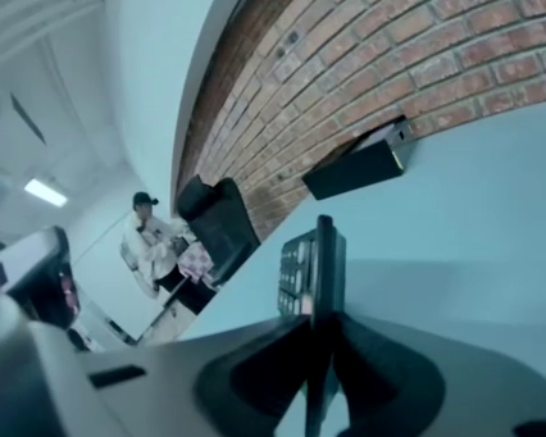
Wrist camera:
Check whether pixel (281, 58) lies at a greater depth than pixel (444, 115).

yes

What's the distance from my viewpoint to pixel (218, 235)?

113.1 cm

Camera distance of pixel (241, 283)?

40.6 cm

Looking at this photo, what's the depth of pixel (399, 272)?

15.6 cm

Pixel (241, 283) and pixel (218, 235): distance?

76.7 cm

